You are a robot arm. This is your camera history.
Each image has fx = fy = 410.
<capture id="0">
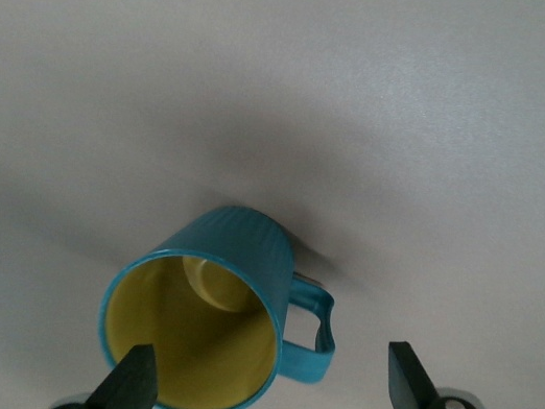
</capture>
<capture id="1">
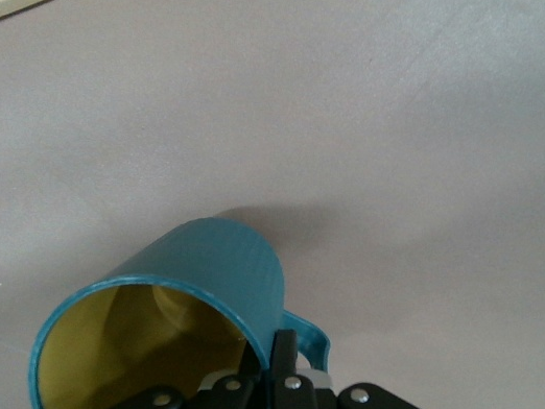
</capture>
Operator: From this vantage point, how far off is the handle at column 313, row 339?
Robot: It's 20.0 cm away.
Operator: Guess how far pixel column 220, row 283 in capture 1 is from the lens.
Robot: Its depth is about 13.9 cm.
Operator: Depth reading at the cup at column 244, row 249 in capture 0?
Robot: The camera is 19.1 cm from the cup at column 244, row 249 in capture 0.
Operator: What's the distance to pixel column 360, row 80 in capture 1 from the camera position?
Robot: Around 22.6 cm.
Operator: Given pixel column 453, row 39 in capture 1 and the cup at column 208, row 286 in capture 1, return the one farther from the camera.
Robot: Pixel column 453, row 39 in capture 1 is more distant.
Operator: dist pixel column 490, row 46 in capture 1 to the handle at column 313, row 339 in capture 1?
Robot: Close to 18.6 cm.
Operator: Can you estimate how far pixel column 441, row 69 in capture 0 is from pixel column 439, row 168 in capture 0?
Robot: Around 5.6 cm, point to point.
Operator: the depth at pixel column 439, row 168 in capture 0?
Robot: Roughly 23.1 cm.
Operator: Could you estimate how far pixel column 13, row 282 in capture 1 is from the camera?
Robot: It's 25.9 cm away.
